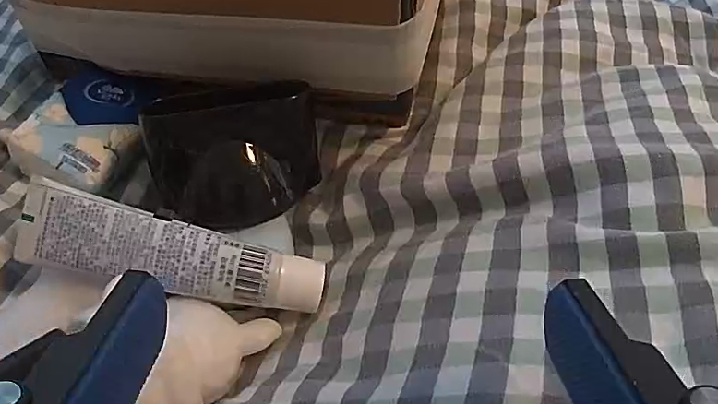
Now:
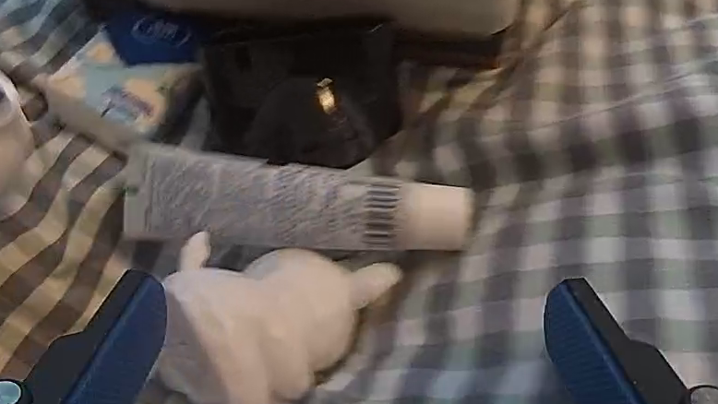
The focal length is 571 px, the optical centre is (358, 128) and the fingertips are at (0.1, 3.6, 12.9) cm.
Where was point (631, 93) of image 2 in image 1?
[518, 145]
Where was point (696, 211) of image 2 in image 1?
[560, 247]
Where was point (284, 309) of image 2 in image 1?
[186, 349]
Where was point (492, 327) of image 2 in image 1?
[379, 347]
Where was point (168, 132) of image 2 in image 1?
[112, 184]
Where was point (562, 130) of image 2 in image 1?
[450, 180]
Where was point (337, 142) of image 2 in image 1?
[261, 195]
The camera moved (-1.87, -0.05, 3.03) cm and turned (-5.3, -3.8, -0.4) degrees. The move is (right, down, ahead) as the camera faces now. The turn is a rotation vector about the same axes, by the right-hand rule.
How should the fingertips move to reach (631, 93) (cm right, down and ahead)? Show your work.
Same point in image 1: (518, 145)
Lens distortion: too large to triangulate
Depth: about 19.1 cm
Right of the camera: about 10.0 cm
Down from the camera: about -1.3 cm
Offset = (right, down, depth) - fingertips = (10.0, -1.3, 19.1) - (0.1, 3.6, 12.9) = (9.9, -4.9, 6.2) cm
Between the fingers? no
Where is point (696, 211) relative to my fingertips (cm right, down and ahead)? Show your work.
Same point in image 1: (560, 247)
Lens distortion: too large to triangulate
Depth: about 13.8 cm
Right of the camera: about 9.4 cm
Down from the camera: about 2.3 cm
Offset = (right, down, depth) - fingertips = (9.4, 2.3, 13.8) - (0.1, 3.6, 12.9) = (9.3, -1.3, 0.9) cm
Between the fingers? no
